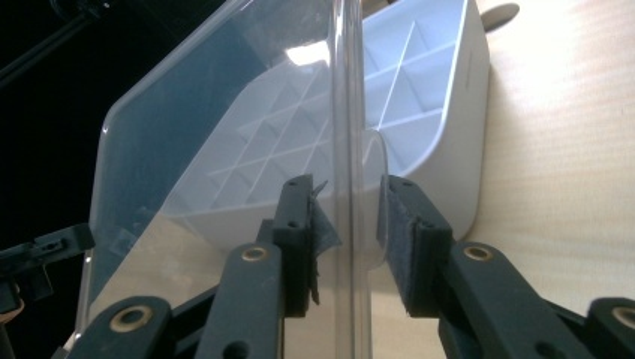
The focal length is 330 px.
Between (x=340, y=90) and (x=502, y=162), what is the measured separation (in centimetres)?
18.5

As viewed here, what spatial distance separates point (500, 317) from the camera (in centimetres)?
5.2

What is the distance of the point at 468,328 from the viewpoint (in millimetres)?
63

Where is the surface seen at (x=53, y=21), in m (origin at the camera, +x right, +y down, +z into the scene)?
(-1.065, -0.637, 1.306)

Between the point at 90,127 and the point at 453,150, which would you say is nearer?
the point at 453,150

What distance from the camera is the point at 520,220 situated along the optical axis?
0.196 metres

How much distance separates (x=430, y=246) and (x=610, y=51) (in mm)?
267

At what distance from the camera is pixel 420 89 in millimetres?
303

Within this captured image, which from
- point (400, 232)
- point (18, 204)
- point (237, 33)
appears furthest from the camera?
point (18, 204)

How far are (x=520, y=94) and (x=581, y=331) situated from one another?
0.815ft

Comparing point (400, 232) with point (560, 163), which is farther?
point (560, 163)

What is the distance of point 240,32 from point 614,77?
0.828 feet

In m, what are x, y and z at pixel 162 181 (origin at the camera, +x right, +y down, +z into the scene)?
(-0.116, 0.002, 0.244)

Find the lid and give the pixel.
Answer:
(187, 127)

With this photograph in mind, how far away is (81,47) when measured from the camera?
129.1cm

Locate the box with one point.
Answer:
(442, 96)

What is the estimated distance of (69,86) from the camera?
4.174 ft

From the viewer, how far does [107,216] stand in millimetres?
283

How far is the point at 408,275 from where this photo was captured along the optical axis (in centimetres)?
7.5
